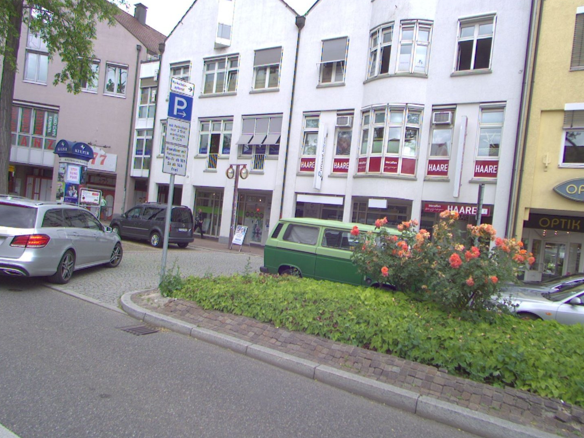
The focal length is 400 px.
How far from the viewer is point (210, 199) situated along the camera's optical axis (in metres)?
26.5

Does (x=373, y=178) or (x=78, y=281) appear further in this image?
(x=373, y=178)

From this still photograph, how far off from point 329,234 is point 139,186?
79.8 feet

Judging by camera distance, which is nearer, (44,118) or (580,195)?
(580,195)

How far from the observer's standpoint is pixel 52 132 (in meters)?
28.0

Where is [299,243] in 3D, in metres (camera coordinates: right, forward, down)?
(0.19, 9.98, 0.59)

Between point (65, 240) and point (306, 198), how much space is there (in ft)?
43.7

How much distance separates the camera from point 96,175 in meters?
30.5

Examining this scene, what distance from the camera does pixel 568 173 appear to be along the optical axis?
1433cm

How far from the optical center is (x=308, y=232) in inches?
397

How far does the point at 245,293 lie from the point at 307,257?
3849mm

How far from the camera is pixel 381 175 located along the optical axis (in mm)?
17286

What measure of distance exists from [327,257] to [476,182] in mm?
9259

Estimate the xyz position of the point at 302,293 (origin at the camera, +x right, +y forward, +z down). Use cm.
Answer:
(17, 615, 111)

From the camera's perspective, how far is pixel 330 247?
9.57m

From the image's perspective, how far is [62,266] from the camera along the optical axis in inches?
294

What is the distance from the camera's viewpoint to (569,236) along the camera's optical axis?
16.4m

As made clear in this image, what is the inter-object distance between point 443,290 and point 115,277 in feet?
23.6

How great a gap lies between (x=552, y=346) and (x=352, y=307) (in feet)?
8.04

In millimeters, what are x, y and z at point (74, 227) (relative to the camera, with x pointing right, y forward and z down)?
(-4336, 8035, 176)

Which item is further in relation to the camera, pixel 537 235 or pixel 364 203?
pixel 364 203

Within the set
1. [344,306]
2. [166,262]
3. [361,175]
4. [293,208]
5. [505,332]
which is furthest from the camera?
[293,208]

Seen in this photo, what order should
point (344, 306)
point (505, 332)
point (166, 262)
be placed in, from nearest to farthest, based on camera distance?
point (505, 332) → point (344, 306) → point (166, 262)
